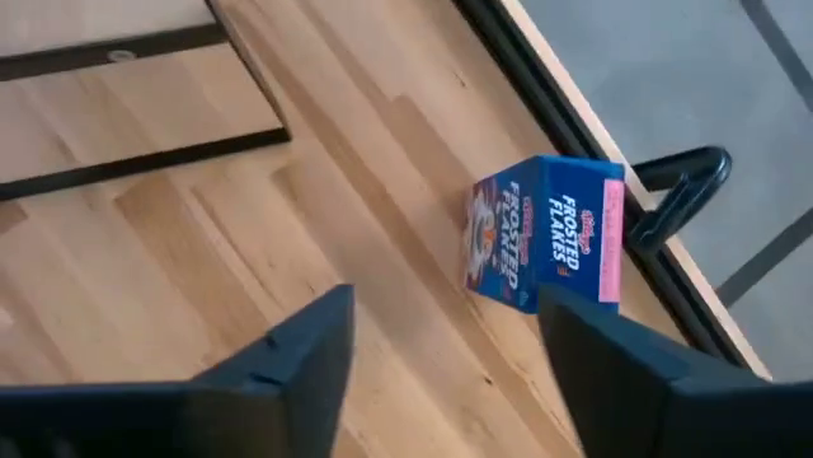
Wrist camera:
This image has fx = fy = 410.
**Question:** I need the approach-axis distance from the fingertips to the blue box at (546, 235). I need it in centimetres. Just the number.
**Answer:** 7.2

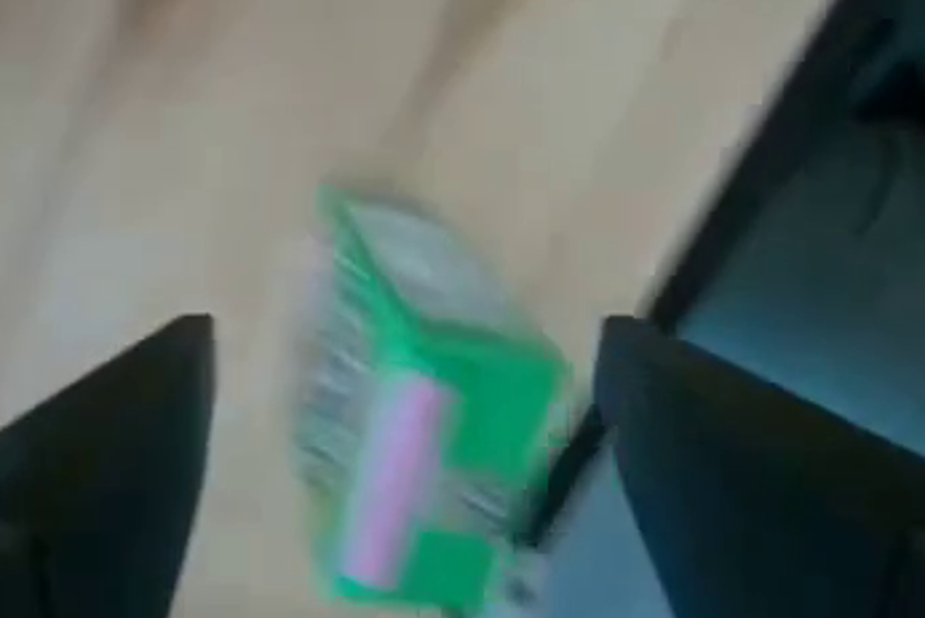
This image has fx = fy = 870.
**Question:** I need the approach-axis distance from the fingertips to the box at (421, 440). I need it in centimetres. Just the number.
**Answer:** 6.9

